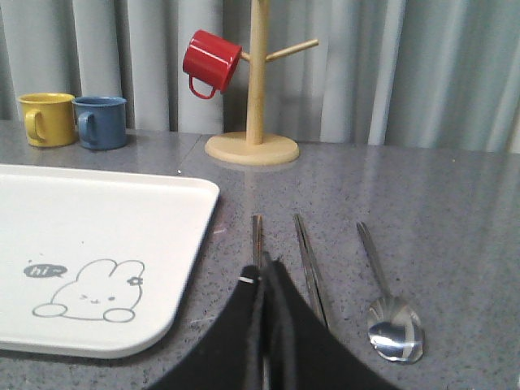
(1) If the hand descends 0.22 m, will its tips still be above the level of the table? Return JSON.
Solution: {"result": false}
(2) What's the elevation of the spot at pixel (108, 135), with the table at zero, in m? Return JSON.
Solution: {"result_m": 0.02}
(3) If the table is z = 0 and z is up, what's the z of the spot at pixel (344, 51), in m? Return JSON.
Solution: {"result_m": 0.15}
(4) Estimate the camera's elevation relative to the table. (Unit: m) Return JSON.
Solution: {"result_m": 0.19}
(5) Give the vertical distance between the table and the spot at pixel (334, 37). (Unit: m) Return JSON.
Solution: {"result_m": 0.17}
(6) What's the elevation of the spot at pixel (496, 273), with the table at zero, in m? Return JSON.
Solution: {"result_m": 0.00}
